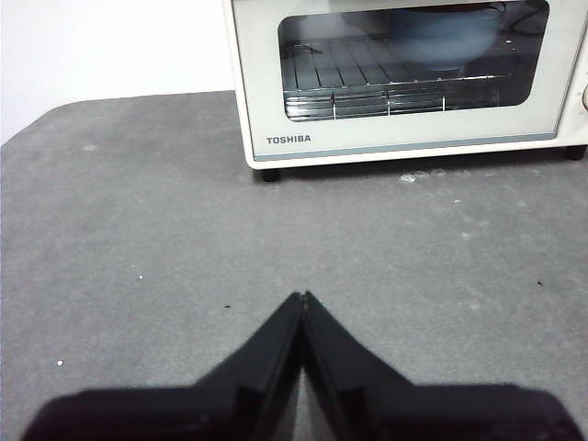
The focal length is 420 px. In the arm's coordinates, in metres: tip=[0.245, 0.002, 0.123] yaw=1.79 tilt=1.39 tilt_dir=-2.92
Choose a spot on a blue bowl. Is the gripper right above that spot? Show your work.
Blue bowl: at (439, 40)
Spot straight below the gripper: below the image
Error right in the image ≈ 0.119 m
Error up in the image ≈ 0.289 m
Image right, in the arm's axes = (cos(yaw), sin(yaw)) = (cos(1.79), sin(1.79)) = (-0.217, 0.976)
Image up, in the arm's axes = (-sin(yaw), cos(yaw)) = (-0.976, -0.217)
Move = error right × image right + error up × image up = 0.119 × (-0.217, 0.976) + 0.289 × (-0.976, -0.217) = (-0.308, 0.053) m
Goal = tip + move = (0.245, 0.002) + (-0.308, 0.053) = (-0.063, 0.055) m
Length of the move = √((-0.308)² + 0.053²) = 0.313 m
Lined up (within 0.02 m)? 0.313 ≥ 0.02, so no
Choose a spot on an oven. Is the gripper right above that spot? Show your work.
Oven: at (474, 87)
Spot straight below the gripper: below the image
Error right in the image ≈ 0.155 m
Error up in the image ≈ 0.292 m
Image right, in the arm's axes = (cos(yaw), sin(yaw)) = (cos(1.79), sin(1.79)) = (-0.217, 0.976)
Image up, in the arm's axes = (-sin(yaw), cos(yaw)) = (-0.976, -0.217)
Move = error right × image right + error up × image up = 0.155 × (-0.217, 0.976) + 0.292 × (-0.976, -0.217) = (-0.319, 0.088) m
Goal = tip + move = (0.245, 0.002) + (-0.319, 0.088) = (-0.074, 0.090) m
Length of the move = √((-0.319)² + 0.088²) = 0.331 m
Lined up (within 0.02 m)? 0.331 ≥ 0.02, so no
